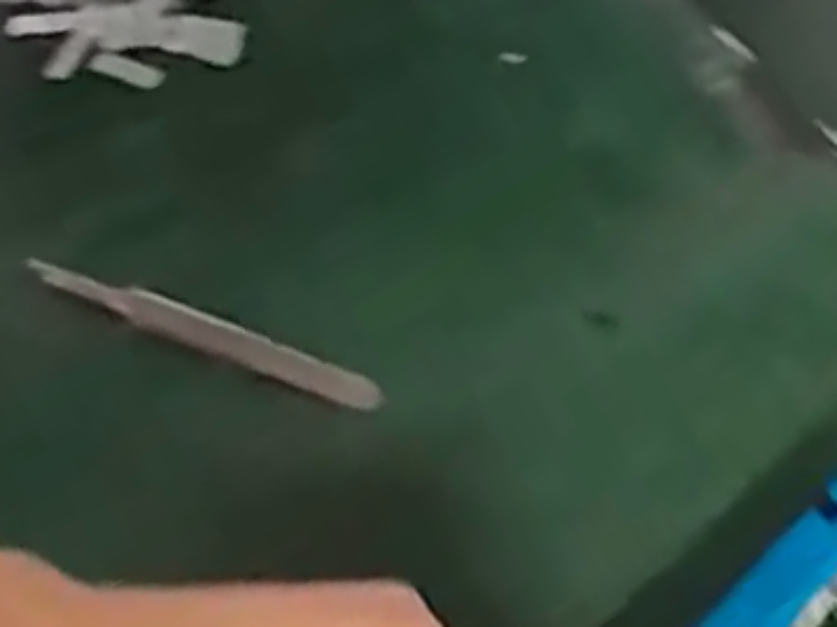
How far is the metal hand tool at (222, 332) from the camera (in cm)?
40.9
